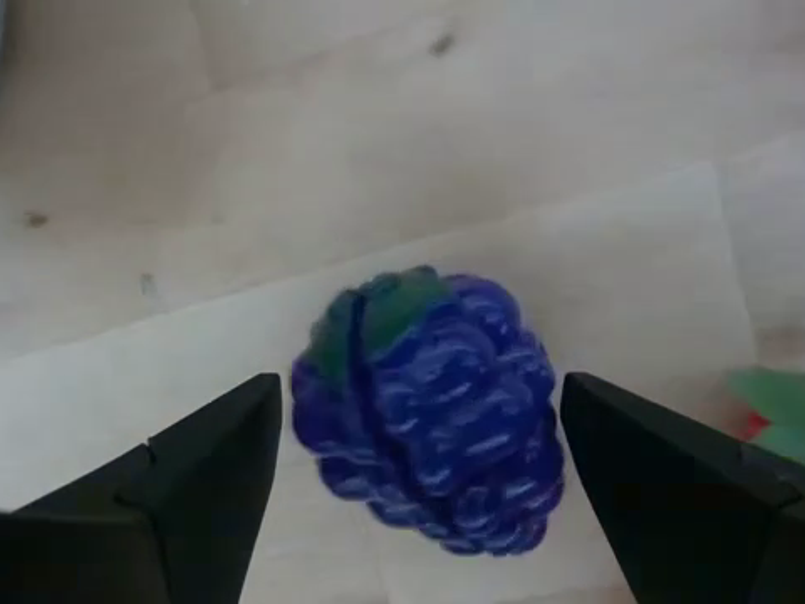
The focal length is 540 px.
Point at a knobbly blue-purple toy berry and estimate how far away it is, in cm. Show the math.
Location: (433, 411)
Edge pixels: (292, 418), (551, 407)
Size in pixels = √((551 − 292)² + (418 − 407)²) = 259 px
Actual size ≈ 4.7 cm
Depth = focal length × actual size / size in pixels = 540 × 4.7 / 259 = 9.8 cm
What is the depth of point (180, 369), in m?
0.142
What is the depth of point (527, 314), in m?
0.124
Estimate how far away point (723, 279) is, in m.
0.116
